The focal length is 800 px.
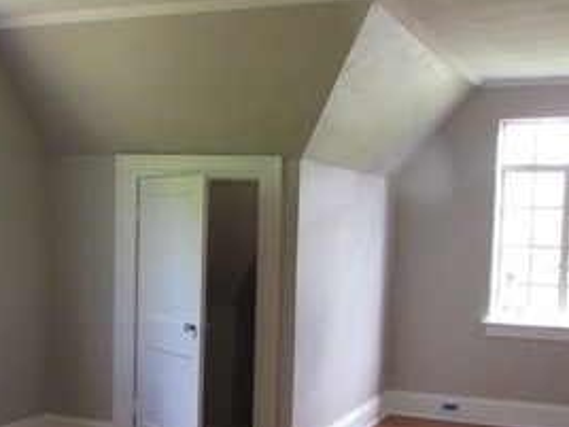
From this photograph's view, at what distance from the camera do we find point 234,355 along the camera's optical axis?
6.24 meters

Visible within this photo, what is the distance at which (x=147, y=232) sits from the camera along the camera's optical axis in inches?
203

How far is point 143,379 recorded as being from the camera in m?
5.16

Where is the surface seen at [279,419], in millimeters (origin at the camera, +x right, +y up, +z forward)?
(-41, -1254, 4915)

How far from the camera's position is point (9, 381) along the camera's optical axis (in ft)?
16.4

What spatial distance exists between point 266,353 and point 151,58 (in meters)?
1.89

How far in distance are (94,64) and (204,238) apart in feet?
3.95

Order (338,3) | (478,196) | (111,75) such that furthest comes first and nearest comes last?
1. (478,196)
2. (111,75)
3. (338,3)

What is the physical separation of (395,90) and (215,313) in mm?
2227

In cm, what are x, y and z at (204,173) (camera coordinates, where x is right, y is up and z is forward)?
(-50, 25, 496)

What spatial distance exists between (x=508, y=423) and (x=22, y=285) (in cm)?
397

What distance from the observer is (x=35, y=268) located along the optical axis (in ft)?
17.3

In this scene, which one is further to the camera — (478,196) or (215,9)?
(478,196)

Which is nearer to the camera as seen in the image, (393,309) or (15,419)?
(15,419)

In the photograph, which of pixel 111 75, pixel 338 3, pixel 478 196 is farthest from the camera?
pixel 478 196

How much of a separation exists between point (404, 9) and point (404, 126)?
1764mm

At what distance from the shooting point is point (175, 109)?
15.8ft

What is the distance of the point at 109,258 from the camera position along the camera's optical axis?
5.31 metres

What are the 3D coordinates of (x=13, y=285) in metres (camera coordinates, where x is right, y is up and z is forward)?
(-1.76, -0.47, 5.04)

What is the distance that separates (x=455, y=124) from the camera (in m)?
6.78

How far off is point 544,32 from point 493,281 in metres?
2.48

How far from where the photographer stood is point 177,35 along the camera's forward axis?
4.27 metres

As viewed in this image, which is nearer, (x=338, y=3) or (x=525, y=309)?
(x=338, y=3)
